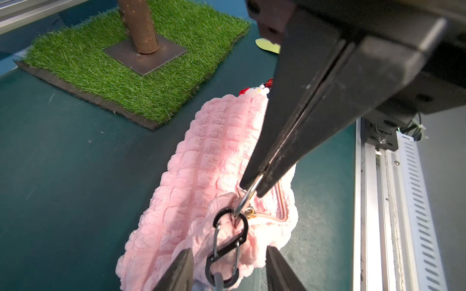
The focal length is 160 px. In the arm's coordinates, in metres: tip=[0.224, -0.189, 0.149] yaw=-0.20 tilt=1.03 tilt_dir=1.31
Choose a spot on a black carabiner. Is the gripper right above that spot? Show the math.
Black carabiner: pixel (233, 244)
Spot straight below the gripper: (229, 247)
Error right in the picture ≈ 0.002 m
Error up in the picture ≈ 0.001 m
Picture right, in the arm's axes = (cos(yaw), sin(yaw)) = (cos(-0.20), sin(-0.20)) = (0.980, -0.199)
Picture up, in the arm's axes = (-sin(yaw), cos(yaw)) = (0.199, 0.980)
Move = error right × picture right + error up × picture up = 0.002 × (0.980, -0.199) + 0.001 × (0.199, 0.980) = (0.002, 0.001) m
Target = tip + move = (0.224, -0.189) + (0.002, 0.001) = (0.226, -0.188) m
Length of the move = √(0.002² + 0.001²) = 0.002 m
Lined up (within 0.02 m)? 0.002 < 0.02, so yes
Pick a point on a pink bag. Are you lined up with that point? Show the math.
Pink bag: pixel (198, 188)
Spot straight below the gripper: (229, 247)
Error right in the picture ≈ -0.028 m
Error up in the picture ≈ 0.053 m
Picture right, in the arm's axes = (cos(yaw), sin(yaw)) = (cos(-0.20), sin(-0.20)) = (0.980, -0.199)
Picture up, in the arm's axes = (-sin(yaw), cos(yaw)) = (0.199, 0.980)
Move = error right × picture right + error up × picture up = -0.028 × (0.980, -0.199) + 0.053 × (0.199, 0.980) = (-0.017, 0.058) m
Target = tip + move = (0.224, -0.189) + (-0.017, 0.058) = (0.207, -0.131) m
Length of the move = √((-0.017)² + 0.058²) = 0.060 m
Lined up (within 0.02 m)? 0.060 ≥ 0.02, so no
